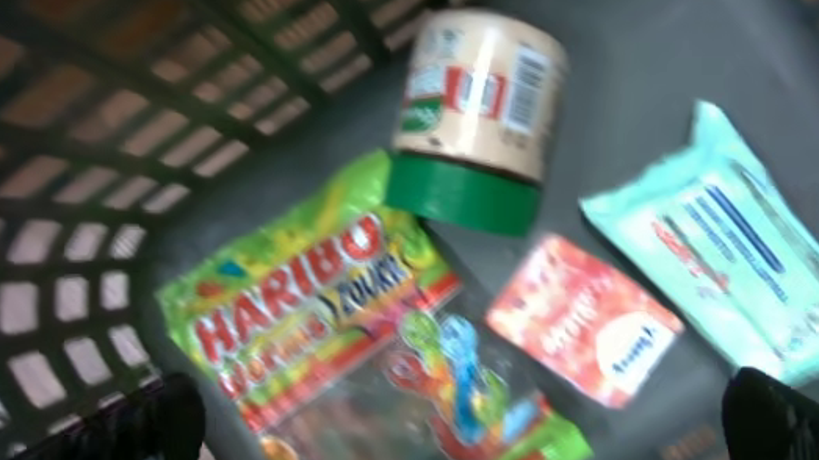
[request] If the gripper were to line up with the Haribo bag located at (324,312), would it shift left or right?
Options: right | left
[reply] left
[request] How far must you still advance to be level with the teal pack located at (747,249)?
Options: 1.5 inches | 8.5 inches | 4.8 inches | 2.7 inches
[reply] 4.8 inches
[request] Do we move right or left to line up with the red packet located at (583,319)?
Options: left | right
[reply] right
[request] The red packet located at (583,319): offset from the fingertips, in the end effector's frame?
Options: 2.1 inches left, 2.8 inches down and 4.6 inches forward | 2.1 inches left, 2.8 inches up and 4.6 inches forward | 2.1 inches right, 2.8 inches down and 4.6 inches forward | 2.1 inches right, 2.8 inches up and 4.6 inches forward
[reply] 2.1 inches right, 2.8 inches down and 4.6 inches forward
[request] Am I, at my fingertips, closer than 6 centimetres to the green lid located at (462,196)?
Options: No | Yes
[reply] No
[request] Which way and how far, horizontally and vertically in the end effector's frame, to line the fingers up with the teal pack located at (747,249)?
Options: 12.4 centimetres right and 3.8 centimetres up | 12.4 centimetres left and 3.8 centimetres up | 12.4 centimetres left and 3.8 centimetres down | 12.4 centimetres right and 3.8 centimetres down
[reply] 12.4 centimetres right and 3.8 centimetres down
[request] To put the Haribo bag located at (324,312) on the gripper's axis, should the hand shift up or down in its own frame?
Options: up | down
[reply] down
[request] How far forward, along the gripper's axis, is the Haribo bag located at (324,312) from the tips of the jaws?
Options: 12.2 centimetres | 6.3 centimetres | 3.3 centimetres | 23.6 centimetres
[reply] 12.2 centimetres
